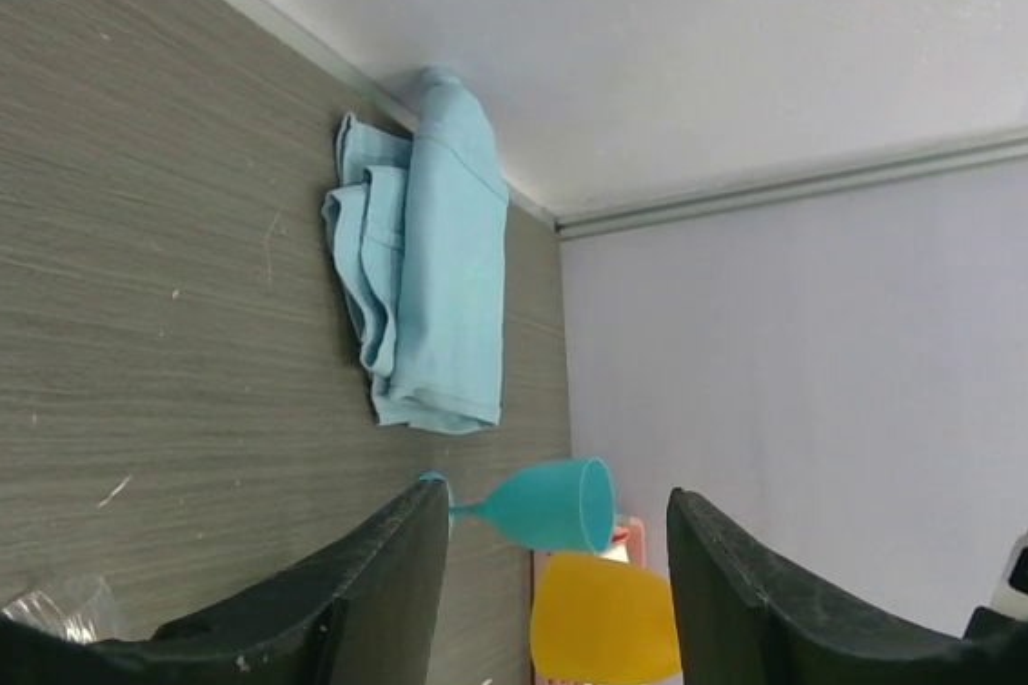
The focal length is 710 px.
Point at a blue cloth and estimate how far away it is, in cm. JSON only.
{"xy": [416, 209], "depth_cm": 60.1}
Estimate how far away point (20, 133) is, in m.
0.354
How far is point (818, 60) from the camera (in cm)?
67.8
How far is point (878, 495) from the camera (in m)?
0.911
